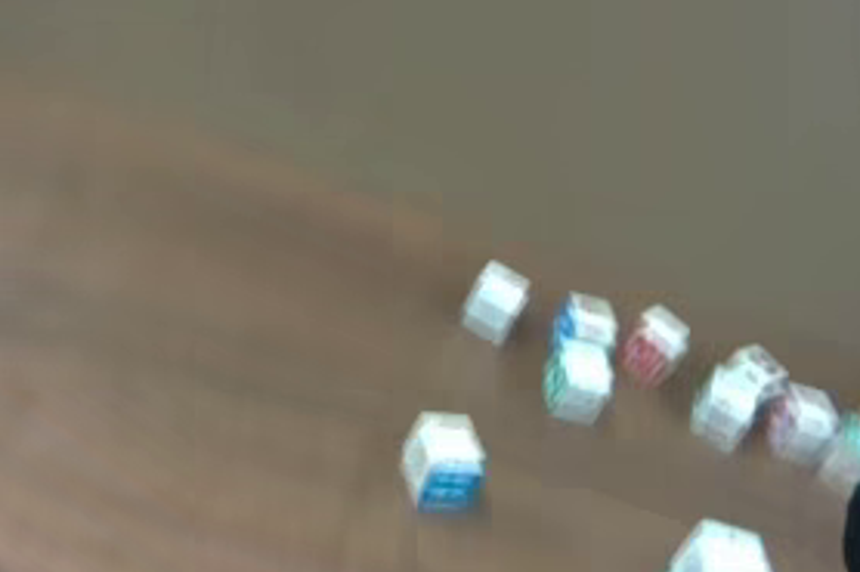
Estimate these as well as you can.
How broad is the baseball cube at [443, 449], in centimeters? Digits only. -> 4.2
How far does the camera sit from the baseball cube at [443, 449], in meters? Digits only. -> 0.522
